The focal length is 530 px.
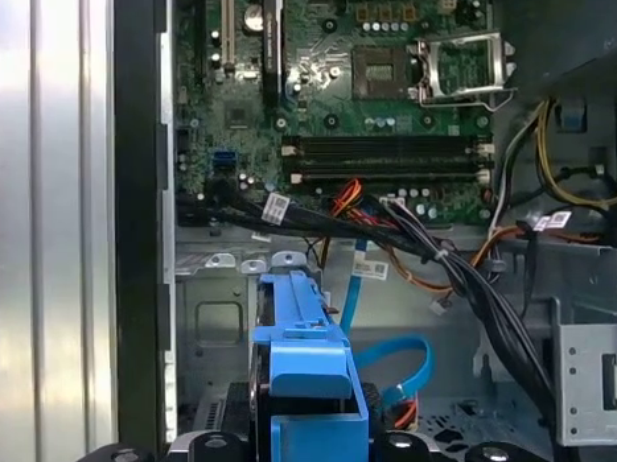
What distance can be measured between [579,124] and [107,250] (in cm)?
39.3

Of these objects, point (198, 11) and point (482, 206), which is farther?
point (482, 206)

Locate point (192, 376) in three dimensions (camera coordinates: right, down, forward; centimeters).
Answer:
(-9.2, 11.5, 41.3)

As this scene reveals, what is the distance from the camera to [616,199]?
15.07 inches

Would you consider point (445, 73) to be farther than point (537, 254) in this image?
Yes

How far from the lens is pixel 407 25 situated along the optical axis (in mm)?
409

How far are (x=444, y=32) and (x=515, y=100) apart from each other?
7.7 cm

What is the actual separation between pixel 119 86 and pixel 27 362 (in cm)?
28.0

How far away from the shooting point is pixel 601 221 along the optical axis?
0.410 metres

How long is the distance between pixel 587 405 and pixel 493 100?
0.728 feet

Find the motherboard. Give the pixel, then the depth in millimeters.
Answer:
[374, 56], 407 millimeters

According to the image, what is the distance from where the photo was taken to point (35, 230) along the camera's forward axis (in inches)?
15.88

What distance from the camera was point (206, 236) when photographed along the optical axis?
1.320 feet

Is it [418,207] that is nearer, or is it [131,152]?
[131,152]

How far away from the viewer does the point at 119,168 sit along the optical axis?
0.236 metres

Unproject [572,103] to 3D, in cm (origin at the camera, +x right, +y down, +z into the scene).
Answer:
(21.0, -10.2, 42.9)

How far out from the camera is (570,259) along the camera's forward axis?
1.058ft

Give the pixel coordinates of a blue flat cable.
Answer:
[423, 366]

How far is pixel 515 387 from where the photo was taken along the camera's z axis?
0.402m
